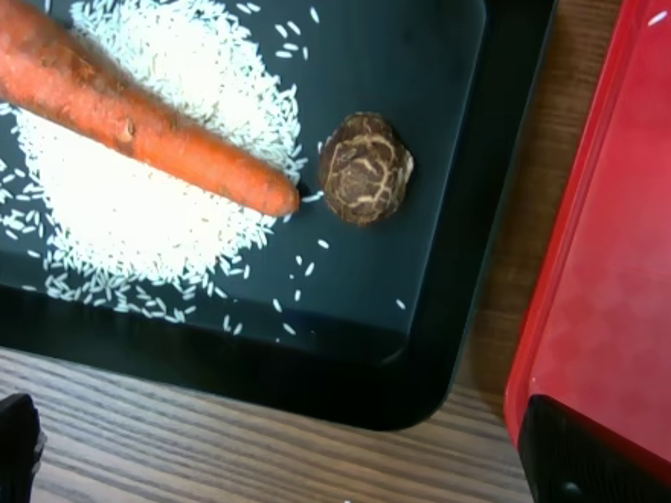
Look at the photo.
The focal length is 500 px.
Relative to the camera, the black tray located at <421, 61> sits at a depth of 203 mm.
The scene depth at pixel <507, 310> is 227 mm.
In camera coordinates, the orange carrot located at <115, 107> has a depth of 175 mm.
The extra depth of pixel <327, 267> over pixel <5, 493> is 140 mm.
Of pixel <482, 233> and pixel <528, 166>, the more remote from the camera is pixel <528, 166>.
Judging by eye, pixel <102, 92> is 174 mm from the camera.
The distance from the camera to pixel <273, 246> is 217 mm.
The distance from the black tray located at <421, 61> to the orange carrot located at <115, 107> is 121 mm.
